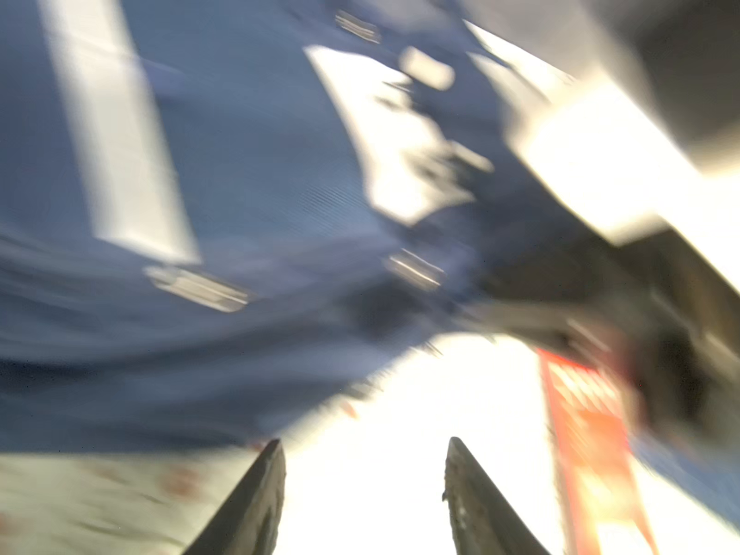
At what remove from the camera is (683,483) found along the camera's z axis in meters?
0.266

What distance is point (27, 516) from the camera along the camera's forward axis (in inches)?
4.20

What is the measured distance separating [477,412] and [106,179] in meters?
0.219

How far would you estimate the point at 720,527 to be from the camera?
10.81 inches

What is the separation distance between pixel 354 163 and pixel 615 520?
0.929 ft

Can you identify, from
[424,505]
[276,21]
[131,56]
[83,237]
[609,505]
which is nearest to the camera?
[83,237]

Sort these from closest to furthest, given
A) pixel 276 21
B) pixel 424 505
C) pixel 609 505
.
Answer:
1. pixel 276 21
2. pixel 424 505
3. pixel 609 505

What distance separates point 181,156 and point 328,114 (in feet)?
0.208

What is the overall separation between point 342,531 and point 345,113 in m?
0.186

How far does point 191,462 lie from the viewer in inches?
5.22

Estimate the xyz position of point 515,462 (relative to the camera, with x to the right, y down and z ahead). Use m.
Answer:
(0.095, 0.113, 0.206)

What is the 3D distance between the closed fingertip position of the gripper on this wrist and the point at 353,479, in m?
0.080

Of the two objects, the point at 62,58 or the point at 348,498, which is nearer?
the point at 62,58

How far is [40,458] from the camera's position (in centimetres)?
11.3

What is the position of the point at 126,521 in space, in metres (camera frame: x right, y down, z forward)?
(-0.094, 0.088, 0.118)

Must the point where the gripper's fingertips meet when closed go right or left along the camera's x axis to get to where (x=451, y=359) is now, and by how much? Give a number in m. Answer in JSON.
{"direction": "right", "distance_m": 0.058}

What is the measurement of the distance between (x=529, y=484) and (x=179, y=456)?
207 millimetres

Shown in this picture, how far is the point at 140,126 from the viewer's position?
0.103 meters

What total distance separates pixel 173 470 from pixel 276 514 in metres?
0.071

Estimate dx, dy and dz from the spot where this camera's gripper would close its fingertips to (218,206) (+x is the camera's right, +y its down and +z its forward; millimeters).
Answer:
(-48, -73, 9)

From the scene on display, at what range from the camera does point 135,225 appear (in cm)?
9.5

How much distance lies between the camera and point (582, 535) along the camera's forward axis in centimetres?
20.4

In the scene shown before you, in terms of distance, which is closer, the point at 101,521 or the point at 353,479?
the point at 101,521

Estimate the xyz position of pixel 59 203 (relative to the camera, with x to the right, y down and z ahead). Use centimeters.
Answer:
(-9.0, -2.0, 8.7)

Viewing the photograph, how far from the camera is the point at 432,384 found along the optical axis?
0.653ft

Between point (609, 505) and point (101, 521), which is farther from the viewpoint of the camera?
point (609, 505)

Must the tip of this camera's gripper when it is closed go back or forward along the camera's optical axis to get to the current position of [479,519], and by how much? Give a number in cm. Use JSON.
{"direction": "back", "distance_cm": 2.7}
